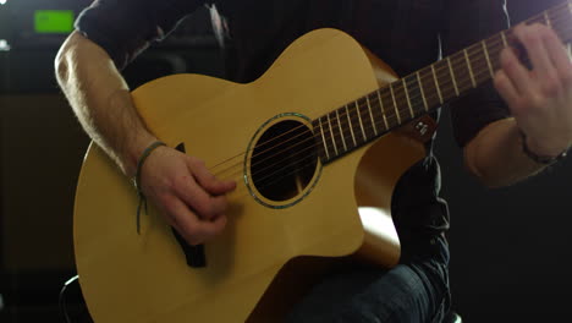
Find the depth of the guitar soundhole. Say it as you would aloud.
Answer: four feet
Quick check: the guitar soundhole wider than 0.7 feet? Return a boolean.
Answer: false
Distance of the guitar soundhole near [284, 160] relative to the green indicator light near [54, 21]? Say it as you would aloud.
Answer: three feet
